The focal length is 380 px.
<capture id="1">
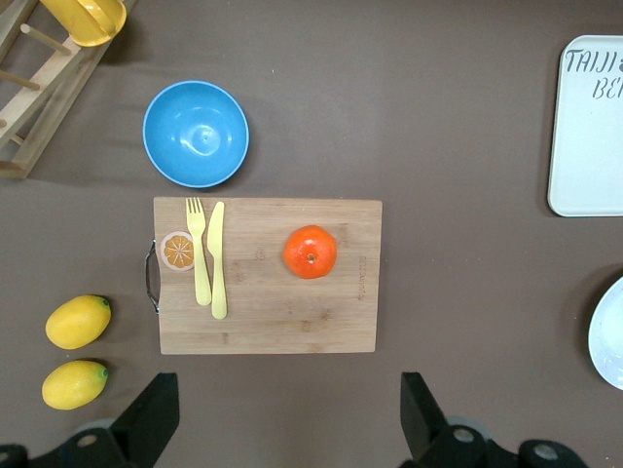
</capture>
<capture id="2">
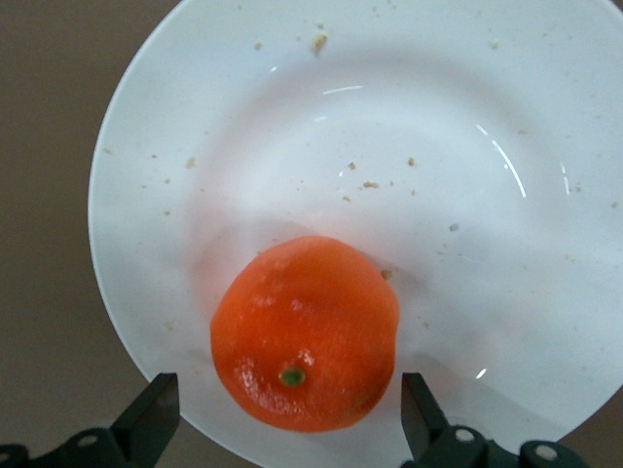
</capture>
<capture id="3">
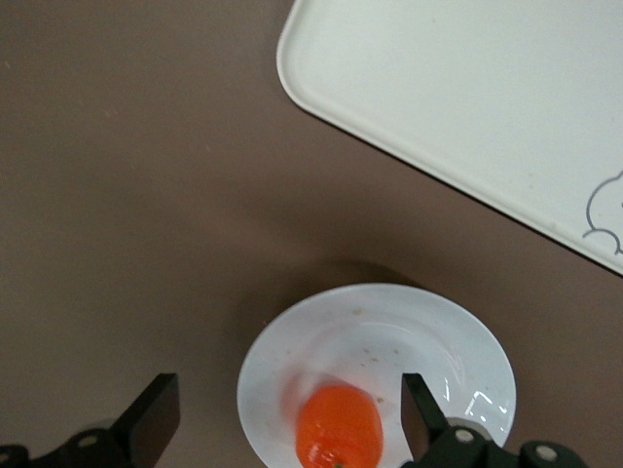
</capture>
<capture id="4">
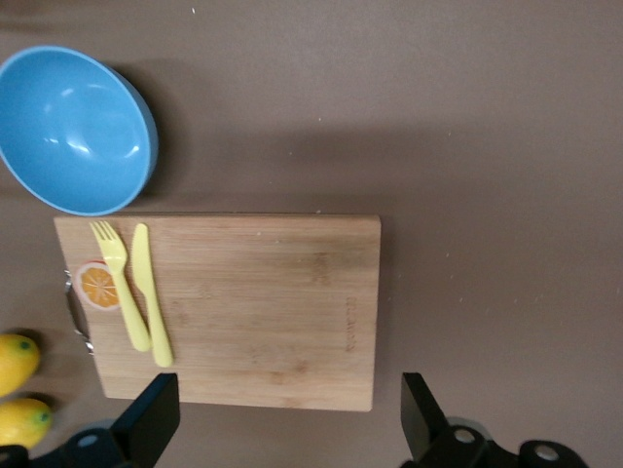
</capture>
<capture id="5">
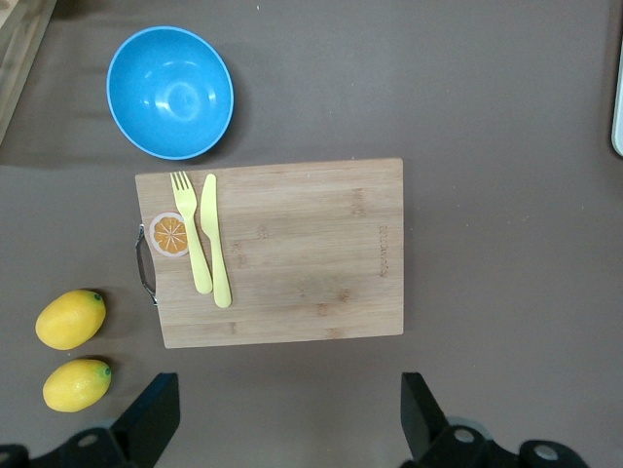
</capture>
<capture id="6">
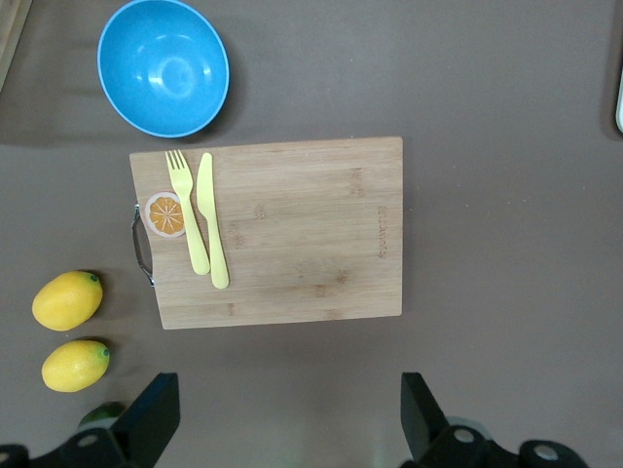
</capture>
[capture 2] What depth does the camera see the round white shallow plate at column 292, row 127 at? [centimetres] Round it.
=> The camera is 15 cm from the round white shallow plate at column 292, row 127.
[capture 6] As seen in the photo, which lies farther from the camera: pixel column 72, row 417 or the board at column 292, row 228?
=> Pixel column 72, row 417, I'd say.
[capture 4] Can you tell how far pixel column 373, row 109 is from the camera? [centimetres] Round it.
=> Pixel column 373, row 109 sits about 33 cm away.
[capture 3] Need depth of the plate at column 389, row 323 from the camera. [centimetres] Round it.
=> It's roughly 30 cm from the lens.
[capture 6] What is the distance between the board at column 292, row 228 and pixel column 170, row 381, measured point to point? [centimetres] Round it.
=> The distance is about 34 cm.
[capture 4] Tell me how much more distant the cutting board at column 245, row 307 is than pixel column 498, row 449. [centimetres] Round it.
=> 30 cm.
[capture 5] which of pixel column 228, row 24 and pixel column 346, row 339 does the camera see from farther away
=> I'd go with pixel column 346, row 339.
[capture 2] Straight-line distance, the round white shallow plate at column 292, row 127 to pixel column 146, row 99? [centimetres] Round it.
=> Straight line: 6 cm.
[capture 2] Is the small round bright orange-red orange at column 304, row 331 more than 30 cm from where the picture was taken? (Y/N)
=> N
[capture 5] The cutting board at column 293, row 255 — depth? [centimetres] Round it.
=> Looks like 49 cm.
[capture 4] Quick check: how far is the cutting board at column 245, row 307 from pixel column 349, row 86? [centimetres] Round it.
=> 24 cm or so.
